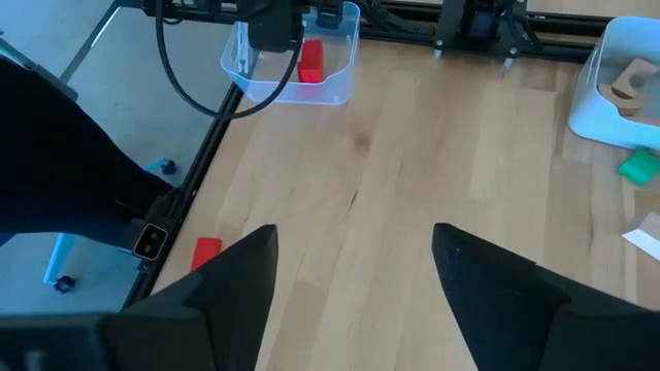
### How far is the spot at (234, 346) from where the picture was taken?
6.9 centimetres

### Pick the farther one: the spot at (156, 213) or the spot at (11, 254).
The spot at (11, 254)

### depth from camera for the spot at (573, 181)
42.3 centimetres

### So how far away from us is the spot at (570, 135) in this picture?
44.8 centimetres

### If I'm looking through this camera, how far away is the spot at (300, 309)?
41.7 centimetres

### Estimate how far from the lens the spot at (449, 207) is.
43.7 centimetres

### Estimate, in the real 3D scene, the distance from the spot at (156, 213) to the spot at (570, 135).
58.2 centimetres

